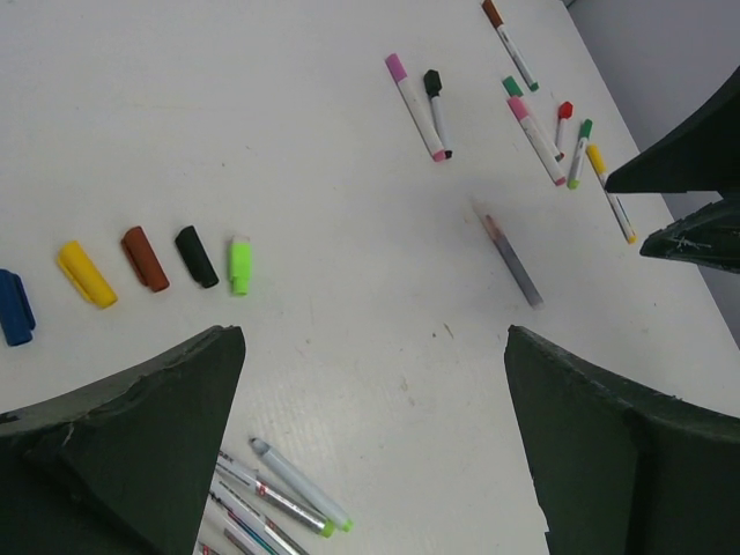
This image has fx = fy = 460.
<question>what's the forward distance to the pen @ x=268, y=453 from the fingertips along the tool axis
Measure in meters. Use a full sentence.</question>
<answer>Counting only the direction the gripper points, the pen @ x=268, y=453 is ahead of the jaw tips by 0.013 m.</answer>
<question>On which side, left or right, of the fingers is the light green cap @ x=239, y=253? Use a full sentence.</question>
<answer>For alignment with the light green cap @ x=239, y=253, the direction of travel is left.</answer>
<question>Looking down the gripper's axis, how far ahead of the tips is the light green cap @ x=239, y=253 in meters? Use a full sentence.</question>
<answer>Only counting the approach direction, the light green cap @ x=239, y=253 is forward of the fingertip plane by 0.126 m.</answer>
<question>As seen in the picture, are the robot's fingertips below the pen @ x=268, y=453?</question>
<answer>No.</answer>
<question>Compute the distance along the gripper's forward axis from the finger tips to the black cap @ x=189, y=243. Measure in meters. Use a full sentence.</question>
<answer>In the pointing direction, the distance still to close between the jaws and the black cap @ x=189, y=243 is 0.122 m.</answer>
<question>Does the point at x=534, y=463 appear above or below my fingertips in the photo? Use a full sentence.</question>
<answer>The point at x=534, y=463 appears below the fingertips in the photo.</answer>
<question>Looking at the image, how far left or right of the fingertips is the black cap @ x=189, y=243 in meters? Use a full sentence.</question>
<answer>The lateral shift required before the jaws line up with the black cap @ x=189, y=243 is 0.119 m left.</answer>
